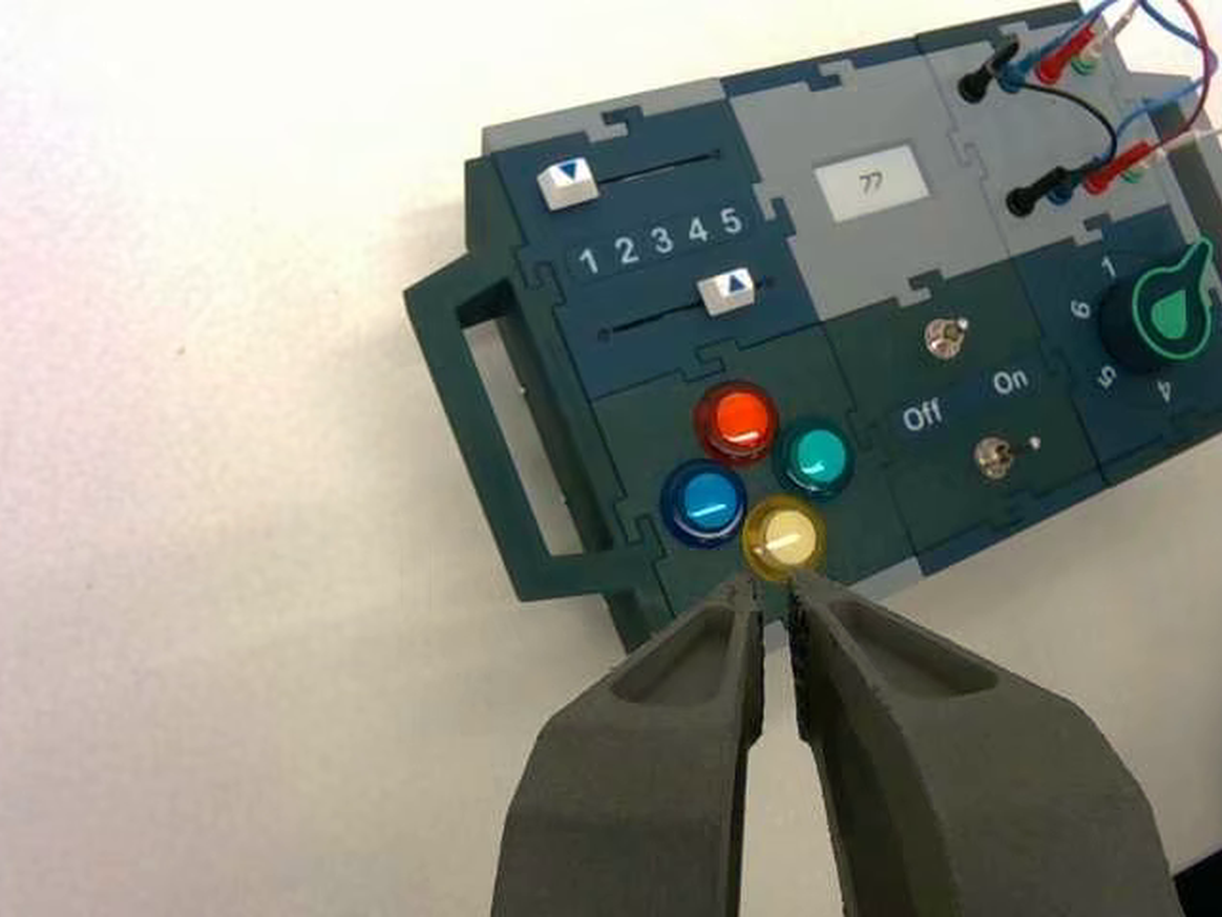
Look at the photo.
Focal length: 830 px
From the image, the width of the round button at pixel x=741, y=421 is estimated at 31 millimetres.
